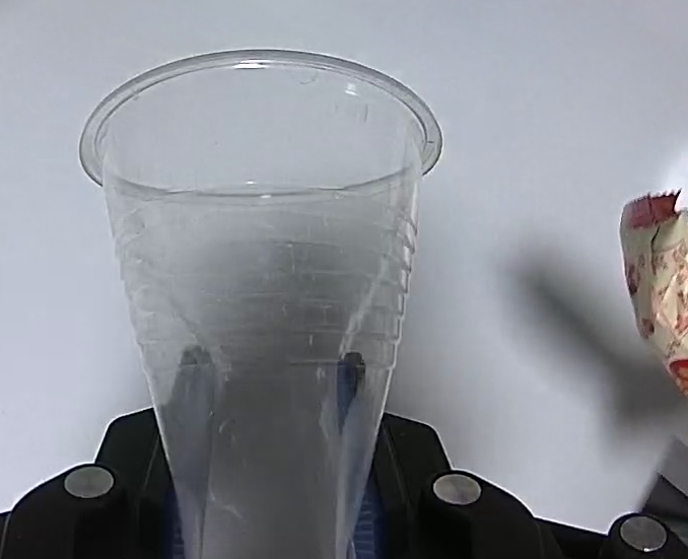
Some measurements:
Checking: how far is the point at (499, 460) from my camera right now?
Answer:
roughly 25.4 cm
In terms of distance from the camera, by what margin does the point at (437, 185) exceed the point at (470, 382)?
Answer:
roughly 5.4 cm
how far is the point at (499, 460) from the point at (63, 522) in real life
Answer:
roughly 21.6 cm
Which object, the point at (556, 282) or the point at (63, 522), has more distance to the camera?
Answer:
the point at (556, 282)
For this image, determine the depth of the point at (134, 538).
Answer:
roughly 7.5 cm
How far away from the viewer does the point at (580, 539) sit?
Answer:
roughly 8.0 cm
